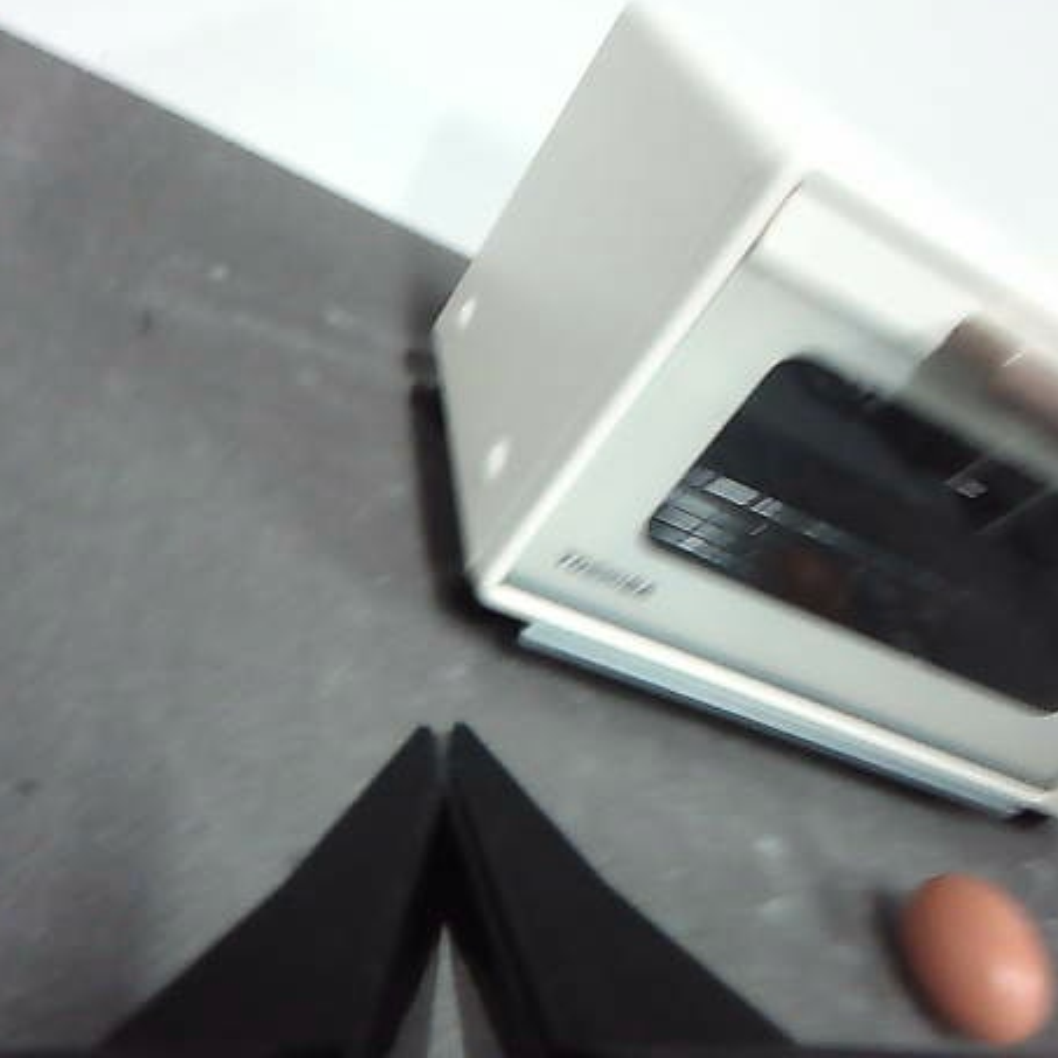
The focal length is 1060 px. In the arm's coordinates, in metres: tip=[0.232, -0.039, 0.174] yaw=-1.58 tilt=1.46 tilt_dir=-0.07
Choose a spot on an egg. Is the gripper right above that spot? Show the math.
Egg: at (970, 942)
Spot straight below the gripper: below the image
Gap right in the image ≈ 0.272 m
Gap up in the image ≈ 0.166 m
Image right, in the arm's axes = (cos(yaw), sin(yaw)) = (cos(-1.58), sin(-1.58)) = (-0.009, -1.000)
Image up, in the arm's axes = (-sin(yaw), cos(yaw)) = (1.000, -0.009)
Move = gap right × image right + gap up × image up = 0.272 × (-0.009, -1.000) + 0.166 × (1.000, -0.009) = (0.164, -0.273) m
Goal = tip + move = (0.232, -0.039) + (0.164, -0.273) = (0.396, -0.312) m
Length of the move = √(0.164² + (-0.273)²) = 0.318 m
Lined up (within 0.02 m)? 0.318 ≥ 0.02, so no
